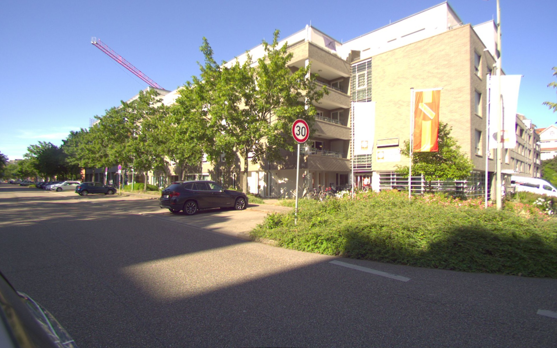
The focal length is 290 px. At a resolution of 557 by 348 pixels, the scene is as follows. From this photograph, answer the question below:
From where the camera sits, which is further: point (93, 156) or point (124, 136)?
point (93, 156)

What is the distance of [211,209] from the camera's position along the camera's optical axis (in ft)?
45.0

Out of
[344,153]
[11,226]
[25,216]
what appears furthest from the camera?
[344,153]

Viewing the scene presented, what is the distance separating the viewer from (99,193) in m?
32.2

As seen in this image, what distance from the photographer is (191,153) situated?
2444cm

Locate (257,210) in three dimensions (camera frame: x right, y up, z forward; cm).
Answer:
(-83, -180, 1443)

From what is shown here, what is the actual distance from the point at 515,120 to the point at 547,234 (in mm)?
9140

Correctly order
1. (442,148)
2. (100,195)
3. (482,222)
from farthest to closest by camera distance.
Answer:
(100,195), (442,148), (482,222)

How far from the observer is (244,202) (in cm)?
1498

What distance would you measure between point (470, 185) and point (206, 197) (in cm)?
1936

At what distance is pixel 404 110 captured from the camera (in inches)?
905

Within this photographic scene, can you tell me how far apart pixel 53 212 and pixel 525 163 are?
68.9 meters

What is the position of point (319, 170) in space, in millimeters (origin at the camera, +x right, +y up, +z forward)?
(3804, 203, 24140)

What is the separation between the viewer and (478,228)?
5.85 meters

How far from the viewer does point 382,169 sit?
24.2m

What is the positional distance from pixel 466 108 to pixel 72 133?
58.1m

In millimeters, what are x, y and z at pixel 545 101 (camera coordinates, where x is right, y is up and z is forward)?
(11208, 2887, 11963)

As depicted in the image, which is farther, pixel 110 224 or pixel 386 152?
pixel 386 152

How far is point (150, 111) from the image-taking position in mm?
32496

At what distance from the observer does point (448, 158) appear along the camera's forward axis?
15287 mm

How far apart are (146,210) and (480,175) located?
25251mm

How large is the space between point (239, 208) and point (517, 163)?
52.5 meters

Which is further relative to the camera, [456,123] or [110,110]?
[110,110]
